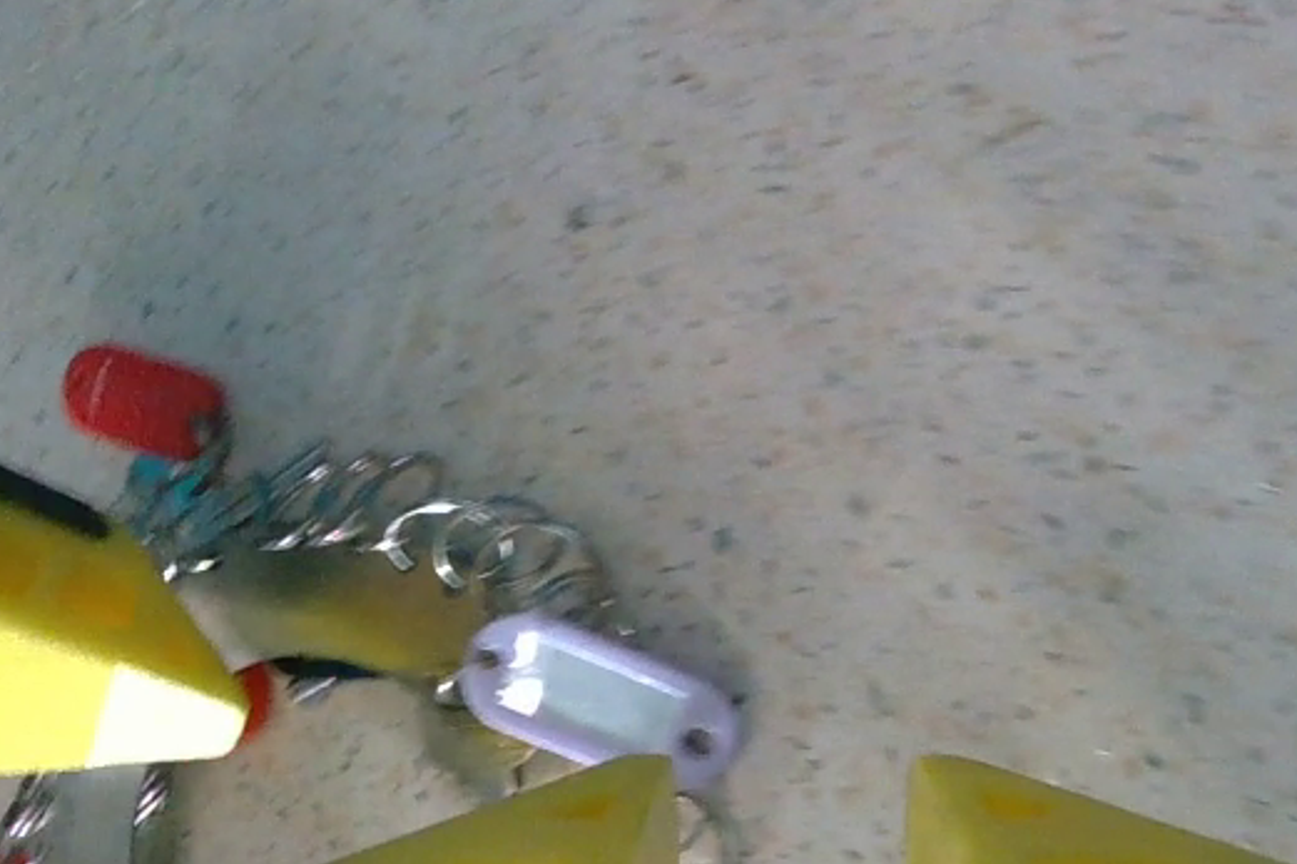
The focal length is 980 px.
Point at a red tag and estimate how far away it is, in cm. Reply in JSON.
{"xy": [138, 394], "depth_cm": 22.2}
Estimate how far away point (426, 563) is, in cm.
19.9
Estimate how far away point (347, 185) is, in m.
0.216
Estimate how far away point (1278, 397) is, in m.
0.156
